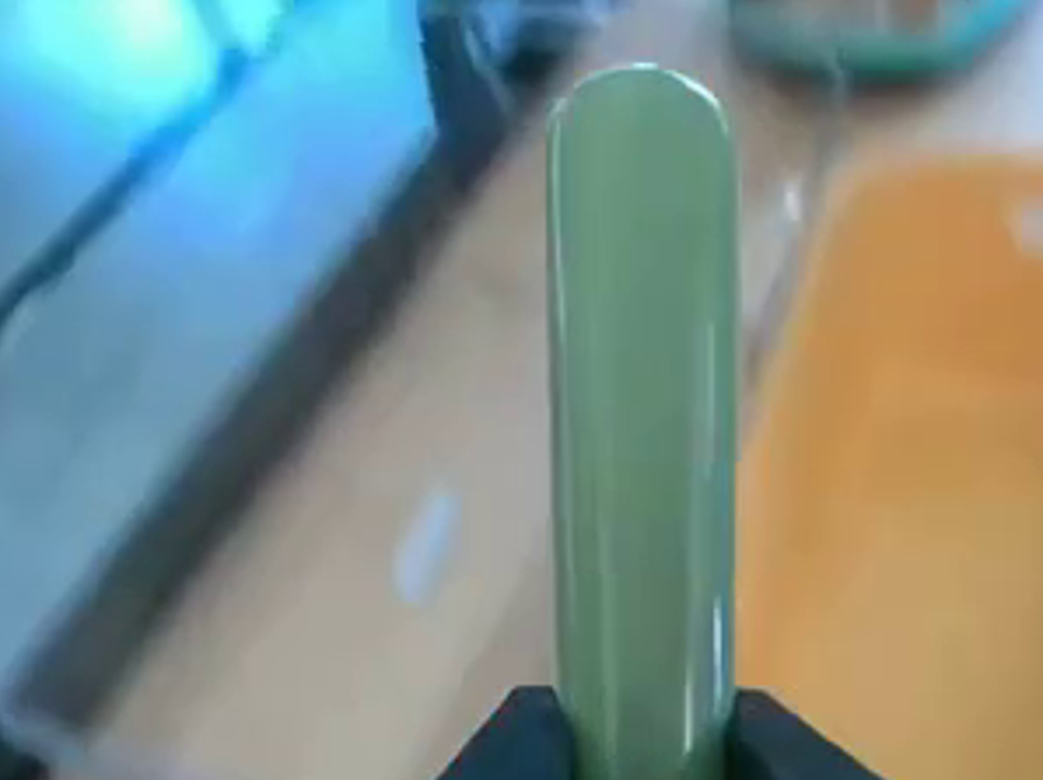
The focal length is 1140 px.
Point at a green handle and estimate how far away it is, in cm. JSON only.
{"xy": [638, 131], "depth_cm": 8.7}
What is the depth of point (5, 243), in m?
2.008
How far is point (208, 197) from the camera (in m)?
1.991
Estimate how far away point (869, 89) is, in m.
0.460
